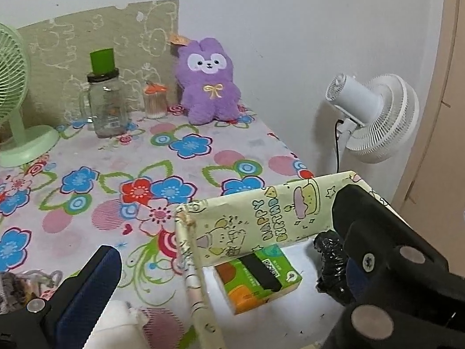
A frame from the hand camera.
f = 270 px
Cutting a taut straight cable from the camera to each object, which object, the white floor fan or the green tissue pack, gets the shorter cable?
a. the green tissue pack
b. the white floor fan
a
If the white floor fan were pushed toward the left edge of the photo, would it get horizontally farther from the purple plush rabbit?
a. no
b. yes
a
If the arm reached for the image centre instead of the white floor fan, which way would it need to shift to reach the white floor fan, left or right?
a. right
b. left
a
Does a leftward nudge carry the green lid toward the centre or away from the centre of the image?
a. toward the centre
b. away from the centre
b
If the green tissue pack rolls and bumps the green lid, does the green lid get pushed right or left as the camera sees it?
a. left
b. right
a
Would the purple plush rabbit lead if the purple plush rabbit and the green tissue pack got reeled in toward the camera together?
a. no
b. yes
a
